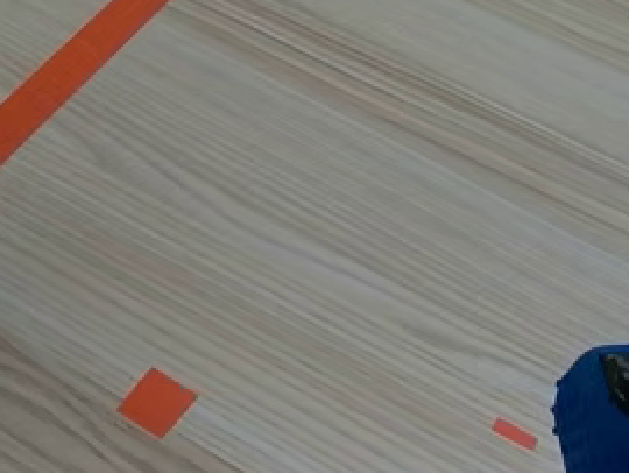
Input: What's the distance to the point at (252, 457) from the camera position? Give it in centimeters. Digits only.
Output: 29.1
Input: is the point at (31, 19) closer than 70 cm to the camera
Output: Yes.
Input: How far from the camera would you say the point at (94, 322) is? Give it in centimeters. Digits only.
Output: 31.1
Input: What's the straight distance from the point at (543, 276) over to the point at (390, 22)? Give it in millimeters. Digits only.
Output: 138
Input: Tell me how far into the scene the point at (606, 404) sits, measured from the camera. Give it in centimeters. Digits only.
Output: 9.9
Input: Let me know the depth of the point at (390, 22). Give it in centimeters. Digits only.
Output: 41.4
